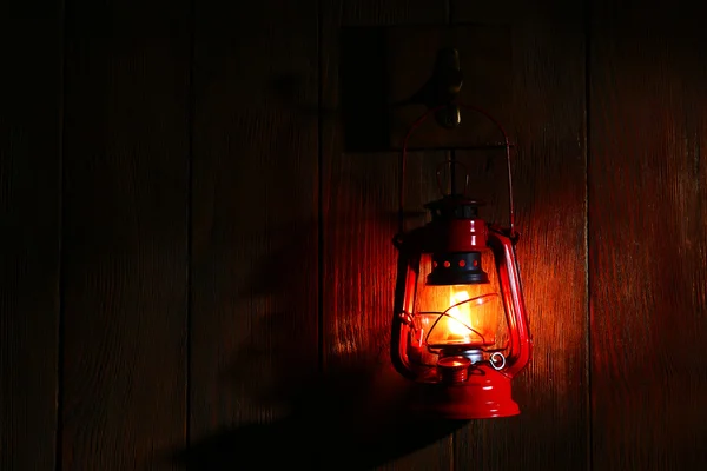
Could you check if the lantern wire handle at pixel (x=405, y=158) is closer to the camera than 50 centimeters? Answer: no
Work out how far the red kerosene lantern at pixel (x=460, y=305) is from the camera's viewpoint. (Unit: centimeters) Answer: 120.9
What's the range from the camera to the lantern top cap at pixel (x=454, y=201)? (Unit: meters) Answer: 1.180
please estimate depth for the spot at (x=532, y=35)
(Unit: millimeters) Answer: 1288
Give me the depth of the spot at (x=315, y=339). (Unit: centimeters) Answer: 127.7
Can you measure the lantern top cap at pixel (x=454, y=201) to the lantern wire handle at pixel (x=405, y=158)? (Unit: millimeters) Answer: 122
